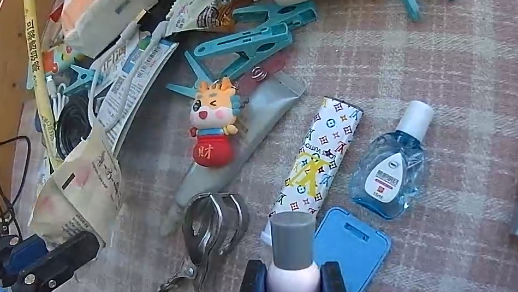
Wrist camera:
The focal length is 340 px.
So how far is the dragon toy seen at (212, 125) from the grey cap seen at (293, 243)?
8.7 cm.

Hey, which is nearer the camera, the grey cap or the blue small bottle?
The grey cap.

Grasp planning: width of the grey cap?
1.3 cm.

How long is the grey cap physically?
1.9 cm.

